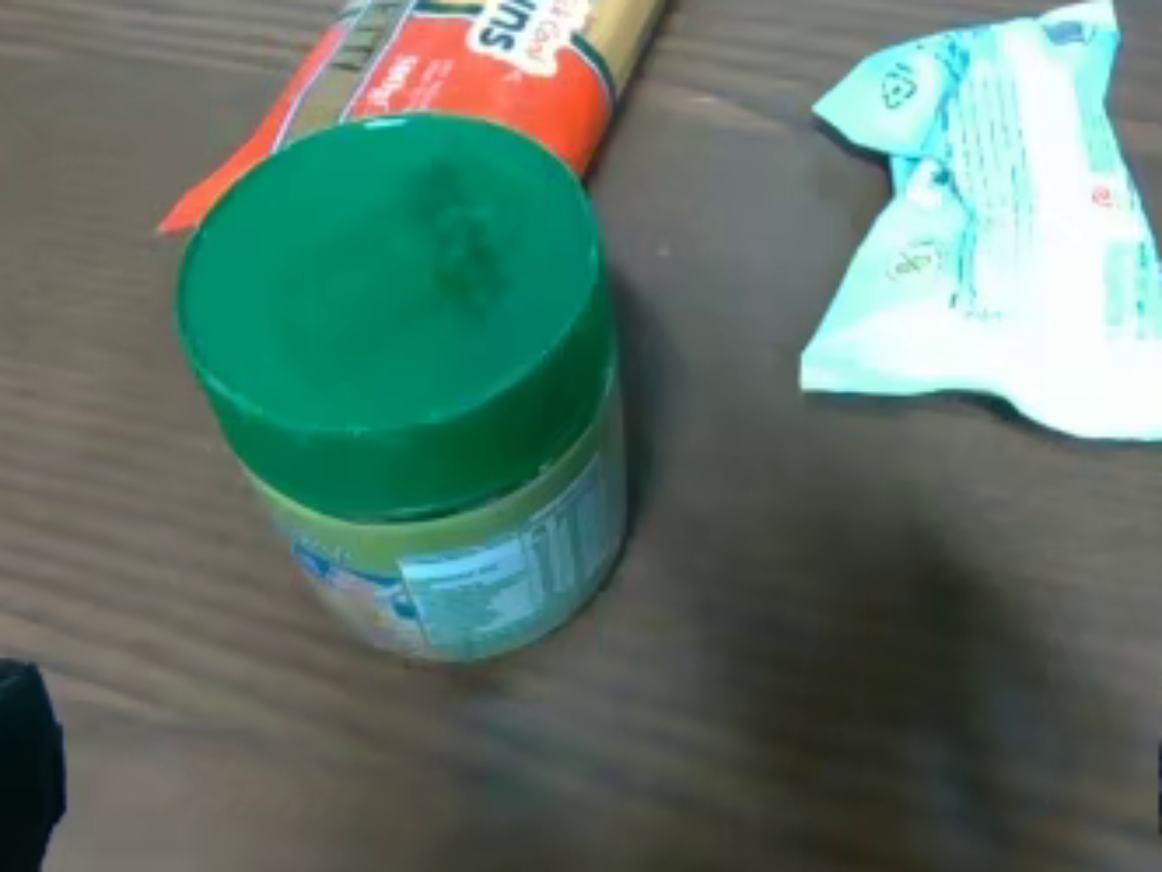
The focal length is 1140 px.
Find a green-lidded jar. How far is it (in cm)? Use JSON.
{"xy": [393, 278], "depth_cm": 17.1}
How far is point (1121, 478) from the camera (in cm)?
23.5
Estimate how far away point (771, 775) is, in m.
0.20
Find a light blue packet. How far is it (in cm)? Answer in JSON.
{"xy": [1006, 295], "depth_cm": 22.3}
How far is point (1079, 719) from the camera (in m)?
0.20
